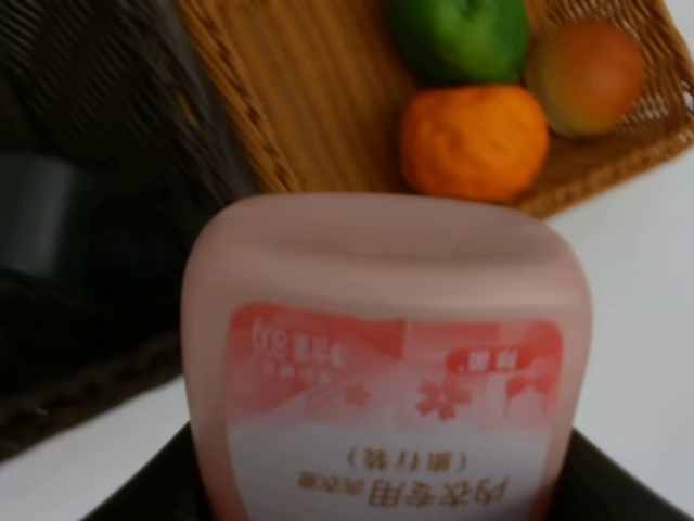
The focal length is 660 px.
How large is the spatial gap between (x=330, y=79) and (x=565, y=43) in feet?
0.384

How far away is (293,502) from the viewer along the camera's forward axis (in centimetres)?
8.2

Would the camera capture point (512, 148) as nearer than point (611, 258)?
Yes

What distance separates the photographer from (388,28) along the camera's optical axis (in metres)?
0.347

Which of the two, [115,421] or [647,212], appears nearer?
[115,421]

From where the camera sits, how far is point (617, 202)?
0.417 meters

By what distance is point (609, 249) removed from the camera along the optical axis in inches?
16.06

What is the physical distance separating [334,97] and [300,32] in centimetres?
3.6

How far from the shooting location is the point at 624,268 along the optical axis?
410 millimetres

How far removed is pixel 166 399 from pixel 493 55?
0.215m

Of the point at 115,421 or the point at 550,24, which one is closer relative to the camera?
the point at 115,421

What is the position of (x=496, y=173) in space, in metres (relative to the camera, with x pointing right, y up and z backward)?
(0.065, 0.036, -0.287)

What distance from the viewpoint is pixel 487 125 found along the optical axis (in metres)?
0.284

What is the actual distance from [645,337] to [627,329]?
15mm

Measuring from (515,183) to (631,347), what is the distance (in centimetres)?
16.8

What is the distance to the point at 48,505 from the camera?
259 millimetres

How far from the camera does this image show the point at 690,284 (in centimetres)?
43.2

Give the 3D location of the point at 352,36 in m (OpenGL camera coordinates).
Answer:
(0.004, 0.112, -0.337)

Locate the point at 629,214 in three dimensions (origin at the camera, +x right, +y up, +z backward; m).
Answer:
(0.180, 0.026, -0.420)

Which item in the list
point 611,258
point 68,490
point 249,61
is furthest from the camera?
point 611,258

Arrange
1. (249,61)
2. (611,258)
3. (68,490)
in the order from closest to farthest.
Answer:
(68,490), (249,61), (611,258)

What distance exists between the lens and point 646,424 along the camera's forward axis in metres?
0.393

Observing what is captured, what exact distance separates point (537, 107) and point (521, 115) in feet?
0.058
